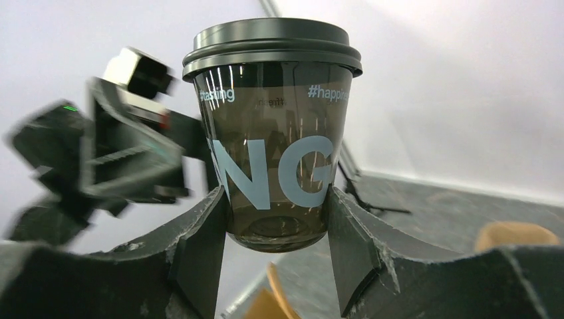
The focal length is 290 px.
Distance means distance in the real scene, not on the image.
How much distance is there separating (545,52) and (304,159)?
56.7 centimetres

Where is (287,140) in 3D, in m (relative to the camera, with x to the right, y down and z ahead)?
(0.003, -0.008, 0.118)

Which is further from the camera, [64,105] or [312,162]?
[64,105]

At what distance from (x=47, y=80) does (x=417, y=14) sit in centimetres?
78.1

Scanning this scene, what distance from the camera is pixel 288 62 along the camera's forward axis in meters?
0.11

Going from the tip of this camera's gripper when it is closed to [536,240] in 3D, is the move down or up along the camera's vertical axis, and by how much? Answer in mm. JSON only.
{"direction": "down", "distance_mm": 116}

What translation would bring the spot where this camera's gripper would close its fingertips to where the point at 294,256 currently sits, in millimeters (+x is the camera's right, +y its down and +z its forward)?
(42, 265, 695)

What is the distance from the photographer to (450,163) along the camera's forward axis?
733 mm

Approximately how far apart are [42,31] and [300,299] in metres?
0.82

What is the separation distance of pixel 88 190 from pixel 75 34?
0.59m

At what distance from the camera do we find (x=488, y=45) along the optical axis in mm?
515

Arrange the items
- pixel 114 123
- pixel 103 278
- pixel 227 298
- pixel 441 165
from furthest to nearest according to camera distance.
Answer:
1. pixel 227 298
2. pixel 441 165
3. pixel 114 123
4. pixel 103 278

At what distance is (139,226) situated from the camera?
0.73 meters

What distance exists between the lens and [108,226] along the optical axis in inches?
27.21

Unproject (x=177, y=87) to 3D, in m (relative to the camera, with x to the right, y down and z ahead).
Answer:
(-0.268, -0.190, 0.744)

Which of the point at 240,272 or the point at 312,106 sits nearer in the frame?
the point at 312,106

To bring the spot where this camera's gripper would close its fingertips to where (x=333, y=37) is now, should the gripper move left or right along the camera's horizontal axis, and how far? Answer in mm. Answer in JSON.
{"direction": "right", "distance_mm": 23}

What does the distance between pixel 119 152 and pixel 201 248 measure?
16.4 cm

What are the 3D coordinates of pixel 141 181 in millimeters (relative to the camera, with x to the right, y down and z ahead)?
(-101, 15, 207)

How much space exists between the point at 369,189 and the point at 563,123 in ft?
1.63

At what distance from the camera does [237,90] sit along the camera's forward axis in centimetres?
11.3

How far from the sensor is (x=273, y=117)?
0.12 m

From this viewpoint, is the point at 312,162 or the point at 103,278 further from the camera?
the point at 312,162

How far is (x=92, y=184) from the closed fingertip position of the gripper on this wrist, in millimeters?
150

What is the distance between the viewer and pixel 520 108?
1.765ft

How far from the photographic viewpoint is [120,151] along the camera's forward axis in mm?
220

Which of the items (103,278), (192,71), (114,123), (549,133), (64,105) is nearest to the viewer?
(103,278)
